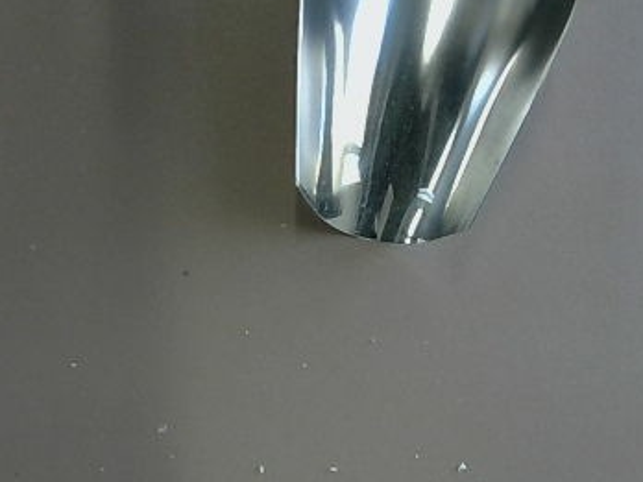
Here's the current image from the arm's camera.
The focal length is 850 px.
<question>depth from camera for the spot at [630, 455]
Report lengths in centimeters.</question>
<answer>Approximately 34.2 centimeters.</answer>
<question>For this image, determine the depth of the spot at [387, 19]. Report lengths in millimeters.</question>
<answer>It's roughly 319 millimeters from the lens.</answer>
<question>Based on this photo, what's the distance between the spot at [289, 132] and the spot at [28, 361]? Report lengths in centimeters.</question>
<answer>Around 13.6 centimeters, point to point.</answer>
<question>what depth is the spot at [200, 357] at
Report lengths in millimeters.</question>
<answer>The camera is 336 millimeters from the spot at [200, 357].</answer>
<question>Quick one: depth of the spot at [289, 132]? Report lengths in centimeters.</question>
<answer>Somewhere near 33.9 centimeters.</answer>
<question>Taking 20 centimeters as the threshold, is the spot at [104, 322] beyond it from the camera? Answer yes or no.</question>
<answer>yes</answer>
